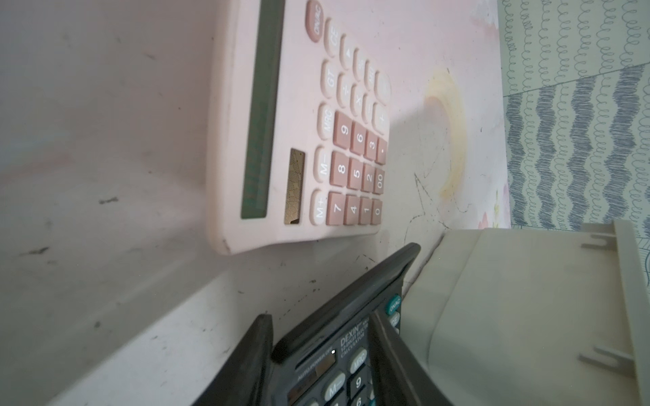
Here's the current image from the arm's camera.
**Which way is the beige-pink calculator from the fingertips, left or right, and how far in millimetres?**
10 to the left

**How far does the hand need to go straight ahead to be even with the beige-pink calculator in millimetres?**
47

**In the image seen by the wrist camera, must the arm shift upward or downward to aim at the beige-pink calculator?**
up

